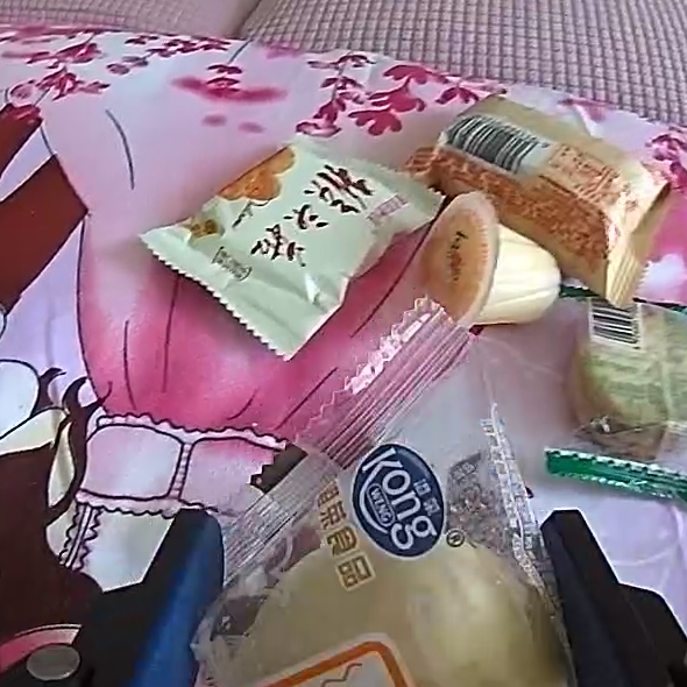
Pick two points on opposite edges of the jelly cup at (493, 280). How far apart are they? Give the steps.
Physical size ≈ 4.6 cm
Opposite edges: (432, 226), (537, 319)
Apparent size = √((537 − 432)² + (319 − 226)²) = 140 px
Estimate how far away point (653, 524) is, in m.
0.195
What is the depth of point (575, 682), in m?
0.096
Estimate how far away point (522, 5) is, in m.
0.382
